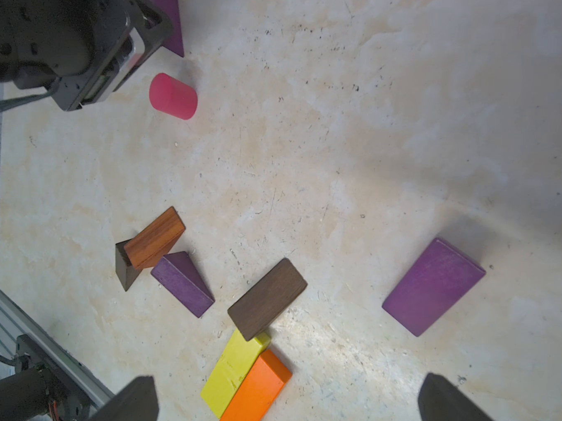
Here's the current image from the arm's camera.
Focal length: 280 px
Prompt: Judging by the camera image, is 'the gripper is not to the left of the purple block at (443, 274)' false or true?
Response: false

Prompt: Is it accurate to tell a viewer of this photo that the dark brown block at (280, 286) sits on the right side of the purple block at (443, 274)?
Response: no

